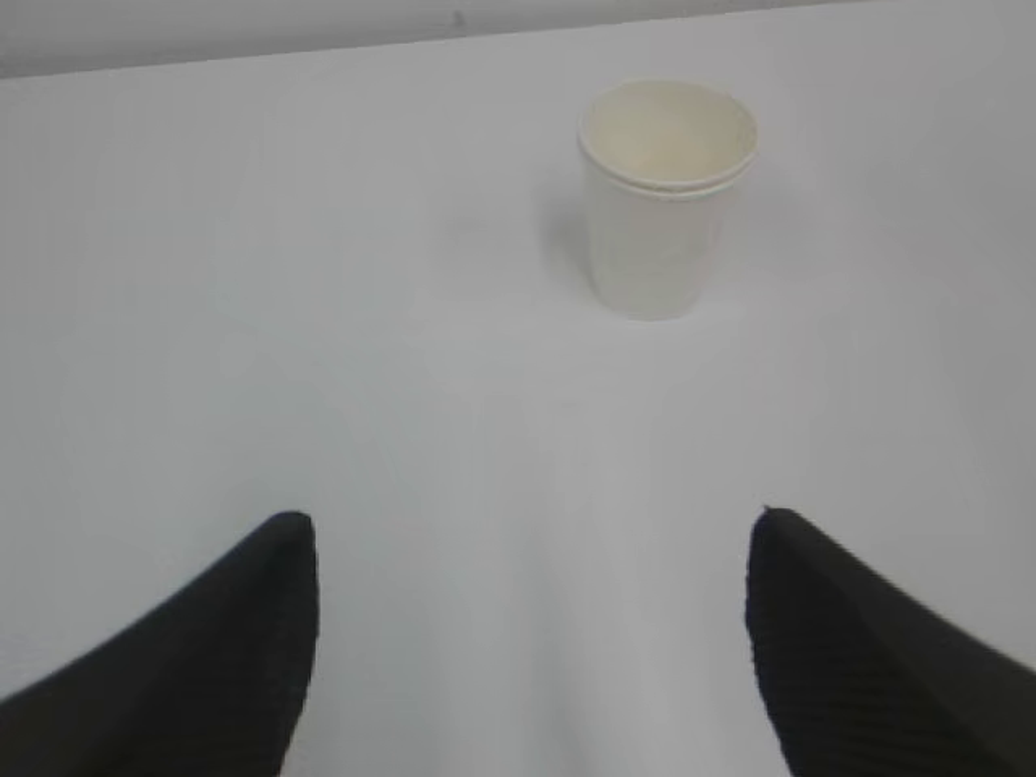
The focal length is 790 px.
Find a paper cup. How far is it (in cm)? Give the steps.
Location: (667, 146)
Endpoints: (605, 301), (688, 83)
Apparent size = sqrt((688 - 605)^2 + (301 - 83)^2) = 233 px
Real size ≈ 9.9 cm
Distance from the camera = focal length * real size / apparent size = 790 * 9.9 / 233 = 33.6 cm
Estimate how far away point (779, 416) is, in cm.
32.9
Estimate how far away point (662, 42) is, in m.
0.51
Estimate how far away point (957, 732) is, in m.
0.07
